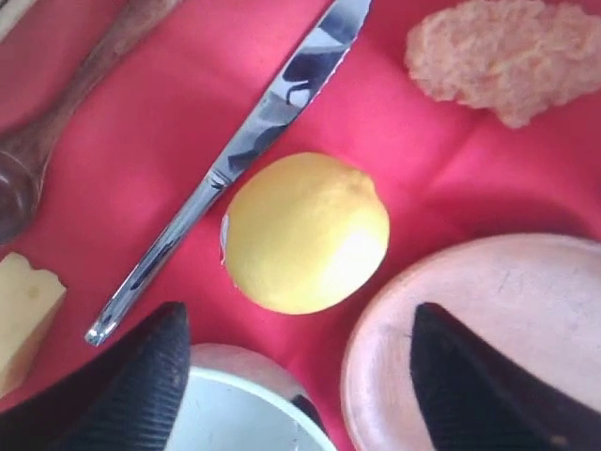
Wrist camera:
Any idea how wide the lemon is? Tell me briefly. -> Roughly 5.9 centimetres.
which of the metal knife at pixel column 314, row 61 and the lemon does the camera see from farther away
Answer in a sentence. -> The metal knife, it's more distant.
